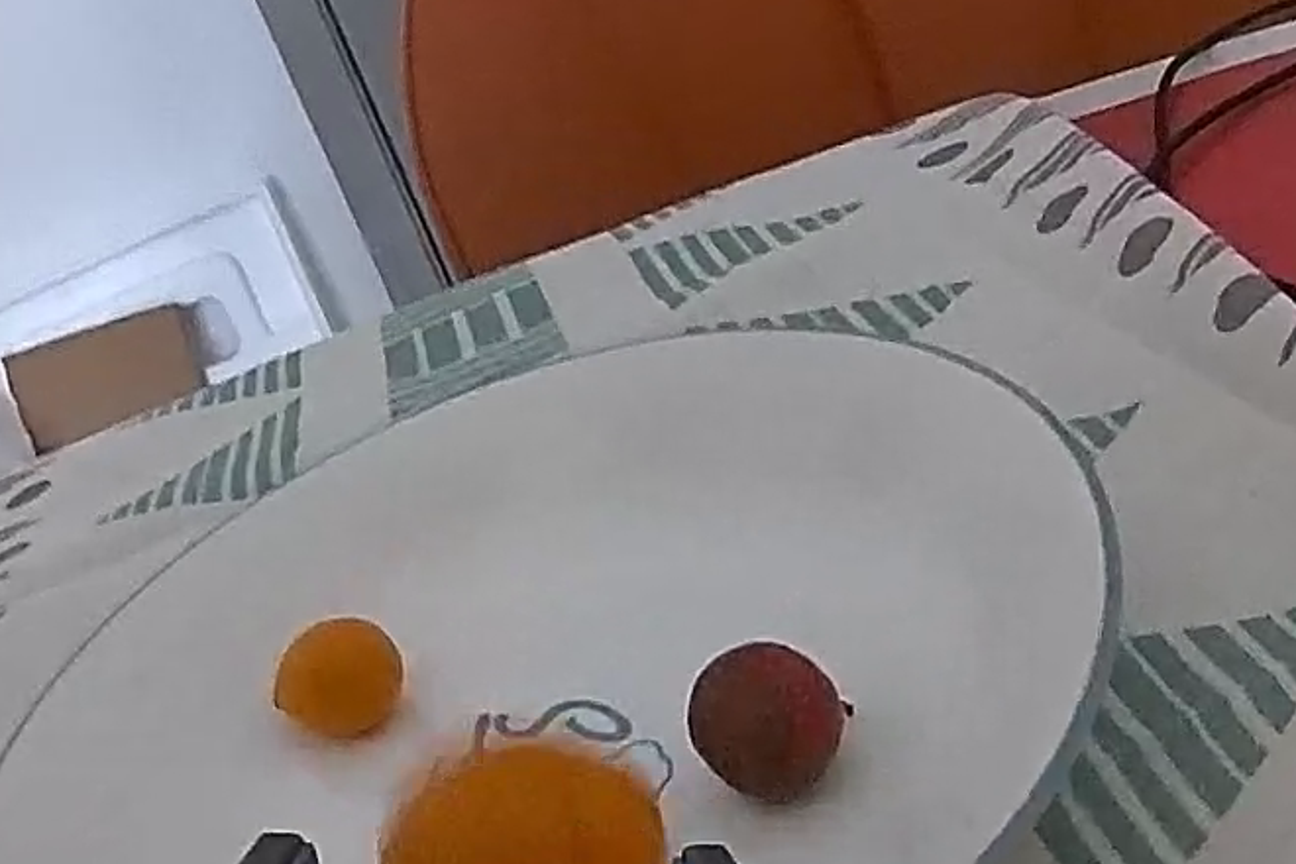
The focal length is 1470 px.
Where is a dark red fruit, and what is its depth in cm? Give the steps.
Pixel: (764, 723)
Edges: (705, 668), (827, 770)
Apparent size = √((827 - 705)² + (770 - 668)²) = 159 px
True size ≈ 2.6 cm
Distance = focal length · true size / apparent size = 1470 · 2.6 / 159 = 24.0 cm
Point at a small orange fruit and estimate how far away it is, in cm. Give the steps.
Pixel: (338, 674)
Edges: (271, 681), (405, 681)
Apparent size = 405 - 271 = 134 px
True size ≈ 2.7 cm
Distance = focal length · true size / apparent size = 1470 · 2.7 / 134 = 29.6 cm
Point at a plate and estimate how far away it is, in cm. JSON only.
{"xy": [937, 484], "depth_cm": 25.4}
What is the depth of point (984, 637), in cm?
22.3
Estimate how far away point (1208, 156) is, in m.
0.401
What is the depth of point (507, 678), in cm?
29.4
